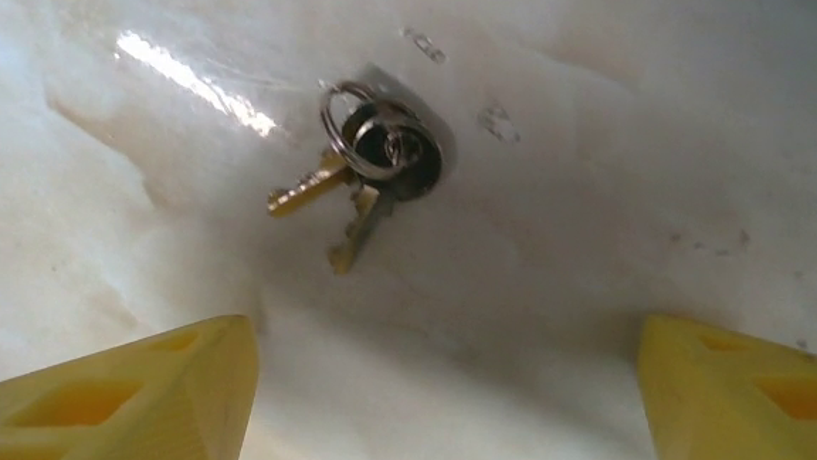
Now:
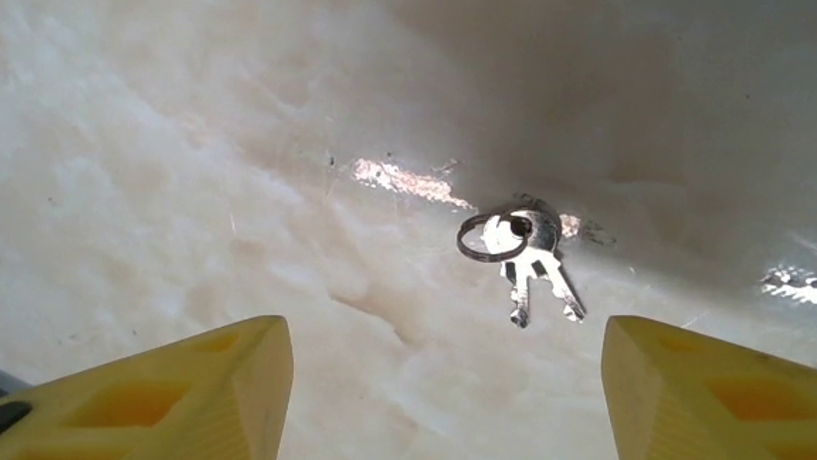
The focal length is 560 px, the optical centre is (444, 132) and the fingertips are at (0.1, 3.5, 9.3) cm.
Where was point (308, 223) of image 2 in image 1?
out of view
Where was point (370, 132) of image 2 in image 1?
out of view
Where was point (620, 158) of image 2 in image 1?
[569, 28]
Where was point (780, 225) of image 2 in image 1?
[723, 177]
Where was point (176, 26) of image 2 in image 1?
out of view
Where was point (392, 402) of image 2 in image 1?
[105, 284]
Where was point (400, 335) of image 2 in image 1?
[151, 191]
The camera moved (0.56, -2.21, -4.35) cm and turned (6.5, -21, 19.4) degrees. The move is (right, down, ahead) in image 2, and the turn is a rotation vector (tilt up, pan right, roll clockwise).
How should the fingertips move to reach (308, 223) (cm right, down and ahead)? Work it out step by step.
Same point in image 1: out of view, so can't triangulate
Depth by eye ≈ 14.8 cm
Right of the camera = (x − centre x) × depth / focal length = (308 − 444) × 14.8 / 560 = -3.6 cm
Down from the camera = (y − centre y) × depth / focal length = (223 − 132) × 14.8 / 560 = 2.4 cm
Offset = (right, down, depth) − fingertips = (-3.6, 2.4, 14.8) − (0.1, 3.5, 9.3) = (-3.7, -1.1, 5.5) cm
Between the fingers? no
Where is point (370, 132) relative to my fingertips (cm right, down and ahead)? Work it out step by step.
Same point in image 1: out of view, so can't triangulate
Depth by eye ≈ 13.5 cm
Right of the camera = (x − centre x) × depth / focal length = (370 − 444) × 13.5 / 560 = -1.8 cm
Down from the camera = (y − centre y) × depth / focal length = (132 − 132) × 13.5 / 560 = 0.0 cm
Offset = (right, down, depth) − fingertips = (-1.8, 0.0, 13.5) − (0.1, 3.5, 9.3) = (-1.9, -3.5, 4.2) cm
Between the fingers? no
